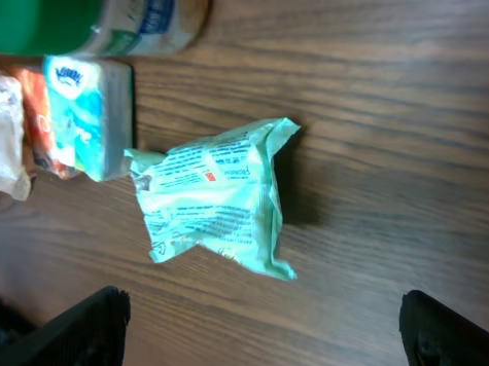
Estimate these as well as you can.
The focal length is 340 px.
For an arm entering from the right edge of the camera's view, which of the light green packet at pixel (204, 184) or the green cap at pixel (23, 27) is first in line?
the light green packet
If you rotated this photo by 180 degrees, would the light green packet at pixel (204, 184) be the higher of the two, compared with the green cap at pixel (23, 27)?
yes
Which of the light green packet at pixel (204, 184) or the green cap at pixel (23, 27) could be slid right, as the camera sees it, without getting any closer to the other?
the light green packet
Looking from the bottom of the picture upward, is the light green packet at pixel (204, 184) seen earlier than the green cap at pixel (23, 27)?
yes
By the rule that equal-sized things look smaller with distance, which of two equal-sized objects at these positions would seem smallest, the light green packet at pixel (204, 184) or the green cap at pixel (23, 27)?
the light green packet
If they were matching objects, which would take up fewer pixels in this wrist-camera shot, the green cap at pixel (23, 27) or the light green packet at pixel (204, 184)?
the light green packet
